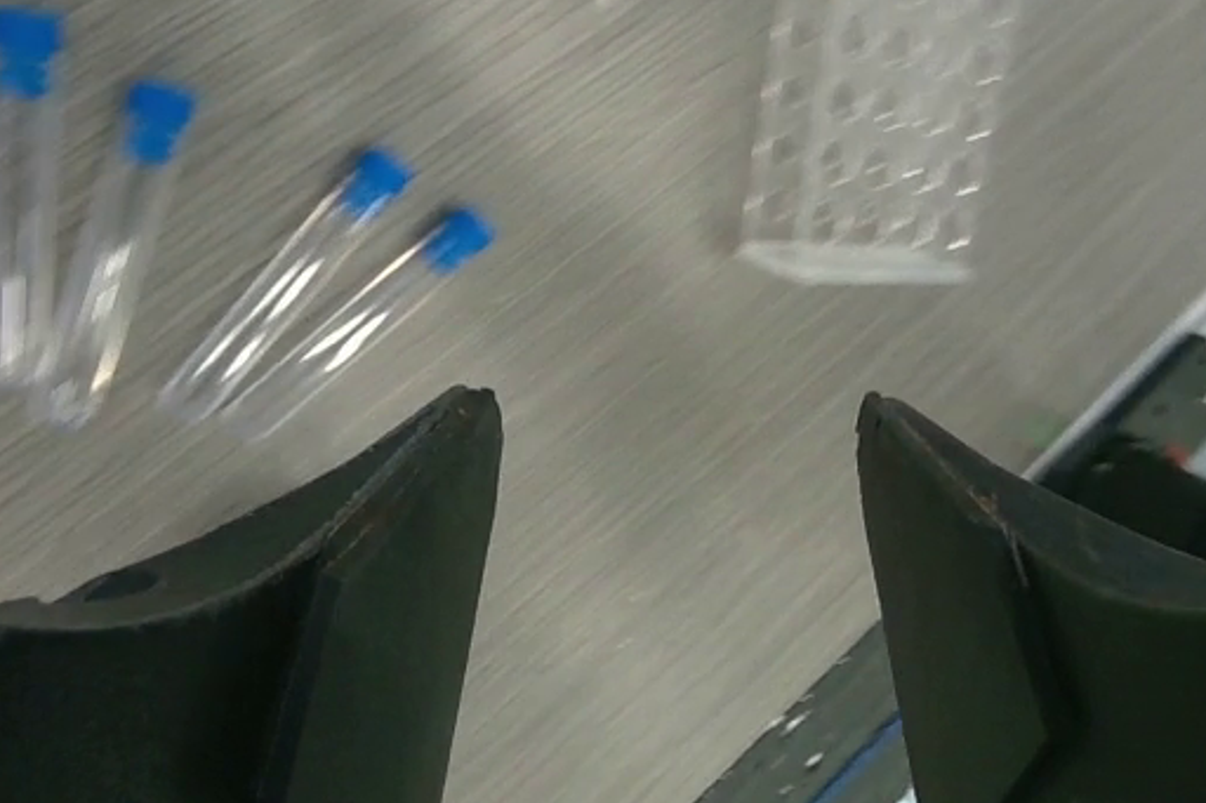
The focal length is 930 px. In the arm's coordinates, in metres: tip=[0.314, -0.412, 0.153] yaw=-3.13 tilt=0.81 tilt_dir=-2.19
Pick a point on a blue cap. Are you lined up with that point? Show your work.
Blue cap: at (22, 38)
Where the gripper would land if it went straight down: (439, 261)
Gap right in the image ≈ -0.085 m
Gap up in the image ≈ 0.058 m
Image right, in the arm's axes = (cos(yaw), sin(yaw)) = (cos(-3.13), sin(-3.13)) = (-1.000, -0.012)
Image up, in the arm's axes = (-sin(yaw), cos(yaw)) = (0.012, -1.000)
Move = gap right × image right + gap up × image up = -0.085 × (-1.000, -0.012) + 0.058 × (0.012, -1.000) = (0.086, -0.057) m
New position = tip + move = (0.314, -0.412) + (0.086, -0.057) = (0.400, -0.469) m
Distance to move = √(0.086² + (-0.057)²) = 0.103 m
Lined up (within 0.02 m)? 0.103 ≥ 0.02, so no
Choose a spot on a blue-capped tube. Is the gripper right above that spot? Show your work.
Blue-capped tube: at (330, 234)
Where the gripper would land if it went straight down: (439, 261)
Gap right in the image ≈ -0.026 m
Gap up in the image ≈ 0.008 m
Image right, in the arm's axes = (cos(yaw), sin(yaw)) = (cos(-3.13), sin(-3.13)) = (-1.000, -0.012)
Image up, in the arm's axes = (-sin(yaw), cos(yaw)) = (0.012, -1.000)
Move = gap right × image right + gap up × image up = -0.026 × (-1.000, -0.012) + 0.008 × (0.012, -1.000) = (0.026, -0.008) m
New position = tip + move = (0.314, -0.412) + (0.026, -0.008) = (0.340, -0.420) m
Distance to move = √(0.026² + (-0.008)²) = 0.027 m
Lined up (within 0.02 m)? 0.027 ≥ 0.02, so no
